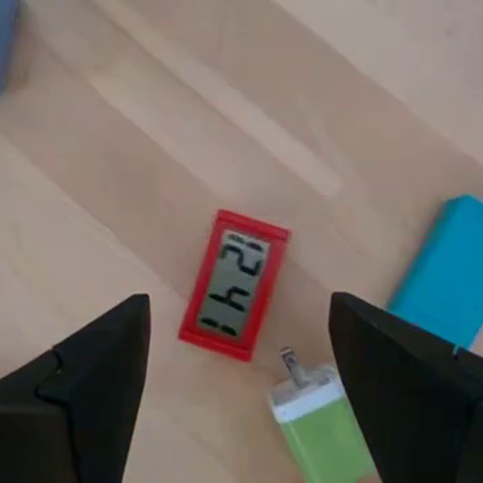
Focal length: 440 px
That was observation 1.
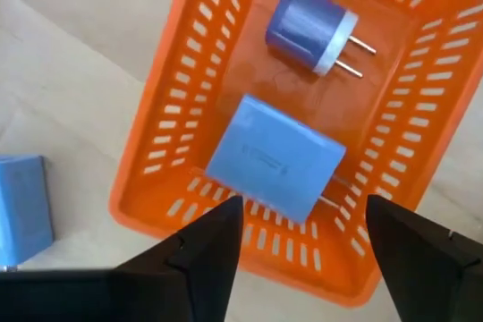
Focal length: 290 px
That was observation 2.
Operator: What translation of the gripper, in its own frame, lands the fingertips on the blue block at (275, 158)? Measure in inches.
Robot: Left: 0.5 inches, up: 0.4 inches, forward: 1.0 inches
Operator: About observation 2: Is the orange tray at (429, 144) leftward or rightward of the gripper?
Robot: Right
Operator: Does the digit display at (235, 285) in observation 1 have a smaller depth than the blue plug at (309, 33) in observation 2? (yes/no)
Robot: No
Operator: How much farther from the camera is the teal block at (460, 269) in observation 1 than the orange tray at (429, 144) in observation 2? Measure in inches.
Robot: 3.1 inches
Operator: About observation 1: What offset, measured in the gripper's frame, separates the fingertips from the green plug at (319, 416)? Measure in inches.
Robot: Right: 1.4 inches, down: 2.7 inches, forward: 1.6 inches
